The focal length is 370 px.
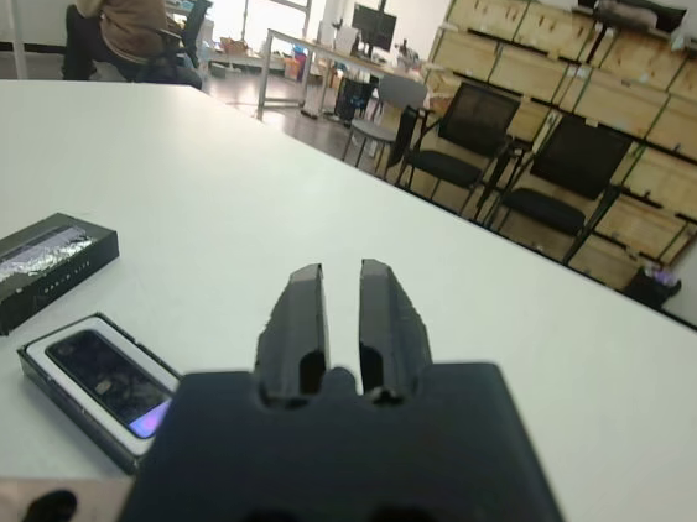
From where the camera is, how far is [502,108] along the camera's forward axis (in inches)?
94.36

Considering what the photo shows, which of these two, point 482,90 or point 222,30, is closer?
point 482,90

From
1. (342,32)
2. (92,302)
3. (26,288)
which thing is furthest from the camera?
(342,32)

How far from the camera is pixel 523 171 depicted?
2402 millimetres

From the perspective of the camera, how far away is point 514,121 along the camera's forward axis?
2.66 m

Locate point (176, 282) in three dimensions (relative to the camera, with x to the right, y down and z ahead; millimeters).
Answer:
(-148, 19, 314)

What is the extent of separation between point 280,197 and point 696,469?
514 mm

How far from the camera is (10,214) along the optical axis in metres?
0.33

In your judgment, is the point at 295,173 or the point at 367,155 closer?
the point at 295,173

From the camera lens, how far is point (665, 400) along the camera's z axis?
0.35m

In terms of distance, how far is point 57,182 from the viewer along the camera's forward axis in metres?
0.40

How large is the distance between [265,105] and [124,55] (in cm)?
180.5

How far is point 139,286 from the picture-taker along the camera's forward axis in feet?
0.98

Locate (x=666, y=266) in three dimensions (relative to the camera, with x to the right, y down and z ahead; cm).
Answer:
(193.1, 3.4, 221.4)

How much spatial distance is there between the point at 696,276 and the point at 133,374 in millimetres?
2839

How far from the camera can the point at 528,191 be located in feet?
7.72

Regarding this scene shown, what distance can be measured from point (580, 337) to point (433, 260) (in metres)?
0.19

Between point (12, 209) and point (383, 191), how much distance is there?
1.585 ft

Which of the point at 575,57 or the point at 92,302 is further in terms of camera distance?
the point at 575,57

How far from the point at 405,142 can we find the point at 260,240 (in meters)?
2.13

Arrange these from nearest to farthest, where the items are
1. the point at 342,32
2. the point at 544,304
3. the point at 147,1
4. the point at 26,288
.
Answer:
the point at 26,288
the point at 544,304
the point at 147,1
the point at 342,32

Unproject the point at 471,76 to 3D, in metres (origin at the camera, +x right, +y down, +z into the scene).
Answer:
(0.887, -1.336, 2.758)

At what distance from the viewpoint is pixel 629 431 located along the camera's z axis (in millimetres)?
302
